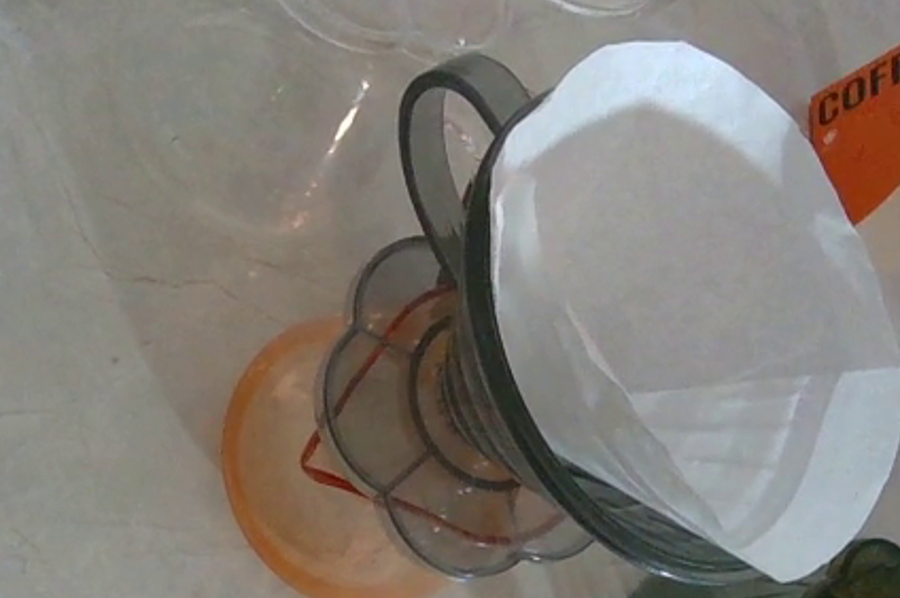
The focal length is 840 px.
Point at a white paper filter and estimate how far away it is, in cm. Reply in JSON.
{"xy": [697, 331], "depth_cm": 19.9}
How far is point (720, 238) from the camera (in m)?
0.189
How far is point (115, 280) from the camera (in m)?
0.273
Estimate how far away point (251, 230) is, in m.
0.304
